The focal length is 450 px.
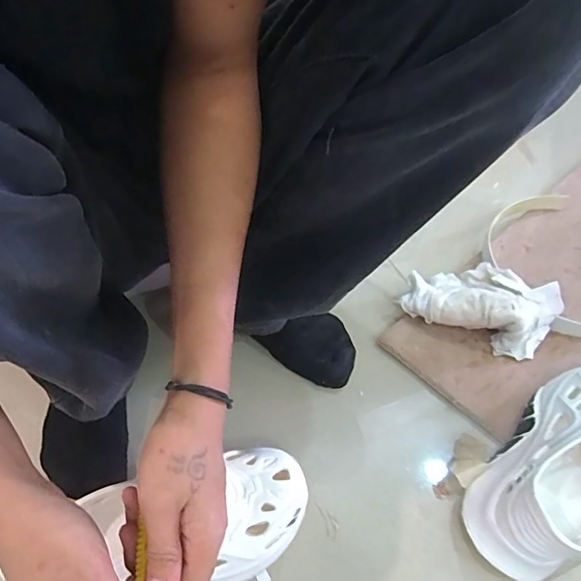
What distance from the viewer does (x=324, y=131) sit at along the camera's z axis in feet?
1.013

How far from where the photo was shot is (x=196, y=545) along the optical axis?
0.758ft

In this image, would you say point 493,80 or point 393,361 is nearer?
point 493,80

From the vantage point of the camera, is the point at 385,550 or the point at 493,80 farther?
the point at 385,550

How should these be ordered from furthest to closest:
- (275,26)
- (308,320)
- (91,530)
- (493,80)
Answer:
(308,320), (275,26), (493,80), (91,530)

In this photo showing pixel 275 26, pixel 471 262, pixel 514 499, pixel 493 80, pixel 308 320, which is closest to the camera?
pixel 493 80

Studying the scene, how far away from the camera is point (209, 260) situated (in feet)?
0.932

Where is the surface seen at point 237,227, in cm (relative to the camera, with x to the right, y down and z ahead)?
(-3.6, -3.7, 30.1)

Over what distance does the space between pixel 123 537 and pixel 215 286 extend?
165 mm

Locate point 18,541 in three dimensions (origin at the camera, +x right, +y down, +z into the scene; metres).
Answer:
(-0.139, 0.128, 0.199)

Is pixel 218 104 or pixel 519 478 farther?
pixel 519 478

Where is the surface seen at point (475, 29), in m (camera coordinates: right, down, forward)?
(0.083, -0.116, 0.242)

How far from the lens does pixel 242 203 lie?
0.307m

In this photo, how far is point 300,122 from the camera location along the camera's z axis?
1.054ft

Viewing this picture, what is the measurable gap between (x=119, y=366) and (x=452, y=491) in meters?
0.342

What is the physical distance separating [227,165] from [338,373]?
0.284 metres

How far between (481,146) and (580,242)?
0.471 m

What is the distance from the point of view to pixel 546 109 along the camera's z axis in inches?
11.01

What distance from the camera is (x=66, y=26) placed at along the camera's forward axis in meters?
0.237

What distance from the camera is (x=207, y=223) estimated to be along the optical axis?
0.957 ft

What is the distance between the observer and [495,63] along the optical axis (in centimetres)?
25.0

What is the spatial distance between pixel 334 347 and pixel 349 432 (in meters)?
0.102

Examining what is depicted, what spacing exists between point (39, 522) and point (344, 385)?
1.165 ft
